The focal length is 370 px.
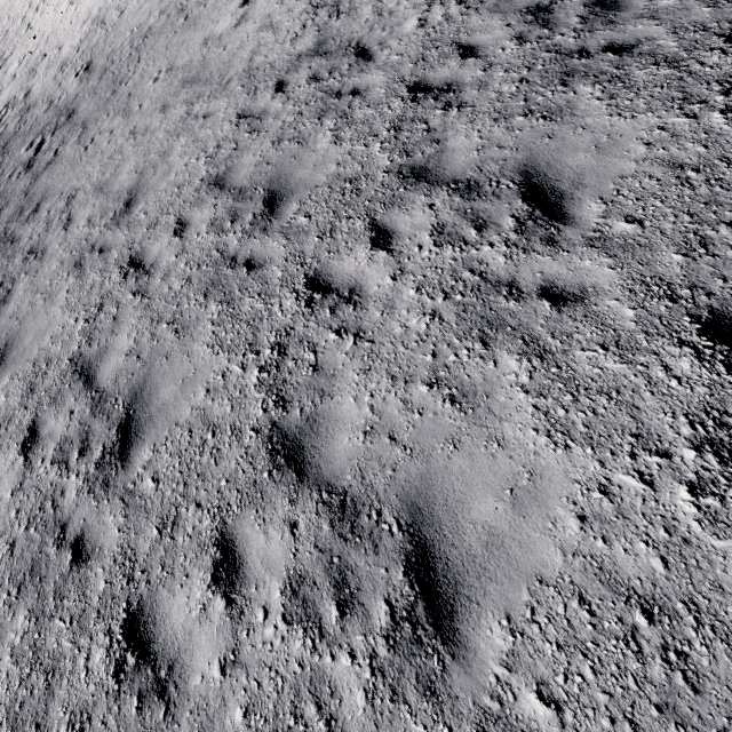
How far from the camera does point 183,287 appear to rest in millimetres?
5777

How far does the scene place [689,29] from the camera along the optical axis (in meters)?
4.65

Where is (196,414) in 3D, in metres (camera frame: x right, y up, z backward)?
(-2.07, -0.59, -4.46)

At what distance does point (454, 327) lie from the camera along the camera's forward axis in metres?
3.82

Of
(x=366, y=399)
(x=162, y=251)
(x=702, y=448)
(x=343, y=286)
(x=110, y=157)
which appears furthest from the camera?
(x=110, y=157)

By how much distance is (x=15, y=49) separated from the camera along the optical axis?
21.8m

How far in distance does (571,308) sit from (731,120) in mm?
2779

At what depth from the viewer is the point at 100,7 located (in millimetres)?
17844

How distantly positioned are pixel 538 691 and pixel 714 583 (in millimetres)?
1315

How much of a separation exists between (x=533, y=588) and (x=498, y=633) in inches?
15.6

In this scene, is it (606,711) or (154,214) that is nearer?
(606,711)

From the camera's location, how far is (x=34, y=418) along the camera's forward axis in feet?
18.2

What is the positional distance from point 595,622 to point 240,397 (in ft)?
12.5

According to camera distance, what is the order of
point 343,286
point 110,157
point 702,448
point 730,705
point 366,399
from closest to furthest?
point 730,705
point 702,448
point 366,399
point 343,286
point 110,157

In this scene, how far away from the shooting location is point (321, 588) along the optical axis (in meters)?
3.08

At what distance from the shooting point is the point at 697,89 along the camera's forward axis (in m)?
4.17

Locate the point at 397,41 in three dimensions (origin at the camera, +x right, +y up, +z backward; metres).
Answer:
(0.62, 6.35, -7.16)

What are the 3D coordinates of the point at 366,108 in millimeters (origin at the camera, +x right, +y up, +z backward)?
(10, 4539, -6441)

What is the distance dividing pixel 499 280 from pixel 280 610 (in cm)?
376

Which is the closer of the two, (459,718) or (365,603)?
(459,718)

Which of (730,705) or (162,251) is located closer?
(730,705)

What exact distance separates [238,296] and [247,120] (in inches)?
198

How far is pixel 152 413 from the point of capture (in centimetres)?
472
